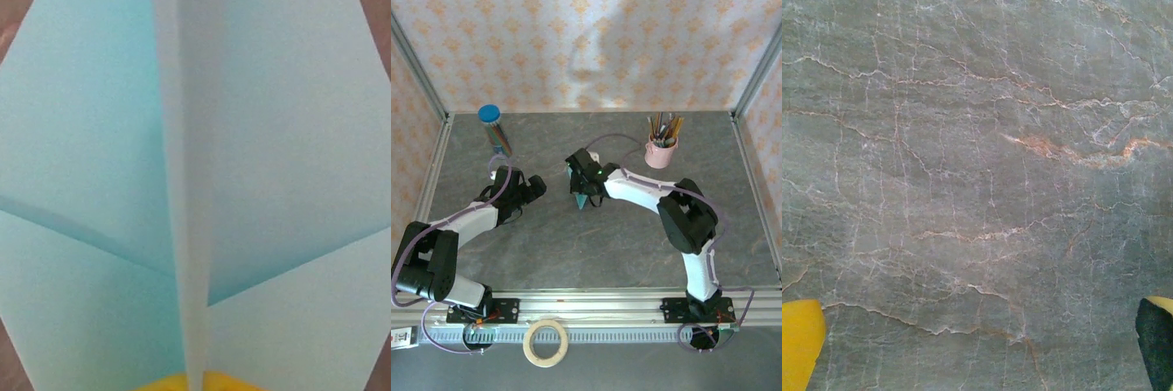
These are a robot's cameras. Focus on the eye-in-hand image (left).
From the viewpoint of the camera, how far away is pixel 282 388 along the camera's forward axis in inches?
3.42

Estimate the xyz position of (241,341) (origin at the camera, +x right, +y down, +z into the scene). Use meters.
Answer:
(0.009, 0.028, 0.087)

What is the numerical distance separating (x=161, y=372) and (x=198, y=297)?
1.6 cm

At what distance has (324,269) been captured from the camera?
0.086 meters

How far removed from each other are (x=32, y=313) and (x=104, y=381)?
19 mm

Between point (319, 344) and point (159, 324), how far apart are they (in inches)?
1.24

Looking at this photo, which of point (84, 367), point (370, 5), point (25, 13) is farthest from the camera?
point (25, 13)

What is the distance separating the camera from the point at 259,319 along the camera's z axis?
87 millimetres

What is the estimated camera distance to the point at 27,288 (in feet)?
0.279

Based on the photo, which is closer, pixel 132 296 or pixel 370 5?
pixel 132 296

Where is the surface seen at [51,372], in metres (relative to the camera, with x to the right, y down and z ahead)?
(-0.027, 0.034, 0.085)

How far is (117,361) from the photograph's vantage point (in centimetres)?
8.5

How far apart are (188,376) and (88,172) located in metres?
0.044

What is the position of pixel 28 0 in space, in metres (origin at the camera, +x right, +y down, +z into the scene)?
(-0.066, -0.077, 0.185)

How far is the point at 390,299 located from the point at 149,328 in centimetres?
4.6

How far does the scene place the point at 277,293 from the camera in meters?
0.087

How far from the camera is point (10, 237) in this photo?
0.087 m

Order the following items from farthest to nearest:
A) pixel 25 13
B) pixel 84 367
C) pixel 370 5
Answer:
pixel 25 13 > pixel 370 5 > pixel 84 367

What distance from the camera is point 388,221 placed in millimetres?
85

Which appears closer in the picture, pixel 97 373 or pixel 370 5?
pixel 97 373

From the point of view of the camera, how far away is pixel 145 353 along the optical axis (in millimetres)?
85
